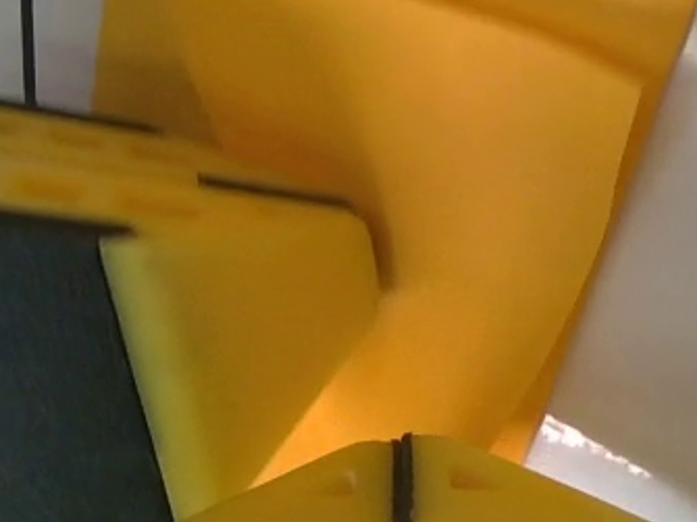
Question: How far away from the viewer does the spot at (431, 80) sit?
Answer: Around 4.0 in.

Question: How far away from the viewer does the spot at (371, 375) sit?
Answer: Around 4.8 in.

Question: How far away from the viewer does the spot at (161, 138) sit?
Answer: Around 4.9 in.

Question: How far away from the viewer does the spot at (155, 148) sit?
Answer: Around 4.6 in.

